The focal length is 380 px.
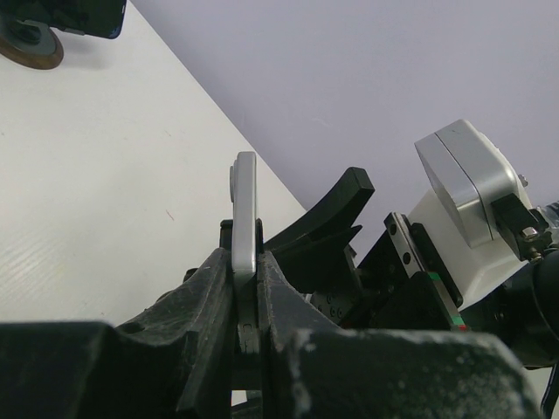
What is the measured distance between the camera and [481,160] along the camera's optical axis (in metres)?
0.147

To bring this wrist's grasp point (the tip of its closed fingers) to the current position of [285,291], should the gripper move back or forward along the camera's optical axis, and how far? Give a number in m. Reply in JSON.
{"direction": "back", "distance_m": 0.050}

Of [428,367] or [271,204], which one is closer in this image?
[428,367]

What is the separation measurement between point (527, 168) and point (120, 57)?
699mm

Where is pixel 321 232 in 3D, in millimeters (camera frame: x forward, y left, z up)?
(233, -26, -14)

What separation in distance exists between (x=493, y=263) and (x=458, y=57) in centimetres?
56.7

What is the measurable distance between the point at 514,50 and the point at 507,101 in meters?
0.078

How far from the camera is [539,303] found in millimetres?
195

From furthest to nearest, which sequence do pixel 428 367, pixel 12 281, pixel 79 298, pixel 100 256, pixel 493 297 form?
1. pixel 100 256
2. pixel 79 298
3. pixel 12 281
4. pixel 493 297
5. pixel 428 367

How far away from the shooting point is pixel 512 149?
67.0 cm

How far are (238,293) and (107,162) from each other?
0.392 m

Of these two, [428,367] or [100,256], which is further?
[100,256]

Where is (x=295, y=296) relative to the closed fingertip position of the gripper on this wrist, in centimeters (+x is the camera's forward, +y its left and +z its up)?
(-5.3, -1.7, -0.4)

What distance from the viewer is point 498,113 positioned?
64.7cm

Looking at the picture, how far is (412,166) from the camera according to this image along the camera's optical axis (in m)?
0.715

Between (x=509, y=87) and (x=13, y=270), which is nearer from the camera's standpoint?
(x=13, y=270)

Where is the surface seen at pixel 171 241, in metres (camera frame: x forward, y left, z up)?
(0.450, 0.130, -0.038)

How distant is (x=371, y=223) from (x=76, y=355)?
2.550 ft

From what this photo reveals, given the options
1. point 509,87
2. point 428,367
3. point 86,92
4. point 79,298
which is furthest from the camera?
point 509,87

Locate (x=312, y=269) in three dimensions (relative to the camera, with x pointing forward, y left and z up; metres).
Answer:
(0.251, -0.021, -0.039)

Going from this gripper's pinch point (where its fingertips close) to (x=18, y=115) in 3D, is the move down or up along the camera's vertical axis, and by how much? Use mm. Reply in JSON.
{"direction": "up", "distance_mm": 116}

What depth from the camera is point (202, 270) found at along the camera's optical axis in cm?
11.4

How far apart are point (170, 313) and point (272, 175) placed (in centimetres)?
65.9

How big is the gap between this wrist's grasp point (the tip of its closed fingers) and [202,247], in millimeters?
350

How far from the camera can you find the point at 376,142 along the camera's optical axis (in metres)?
0.713

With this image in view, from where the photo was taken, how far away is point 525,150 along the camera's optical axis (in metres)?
0.666

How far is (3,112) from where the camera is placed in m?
0.364
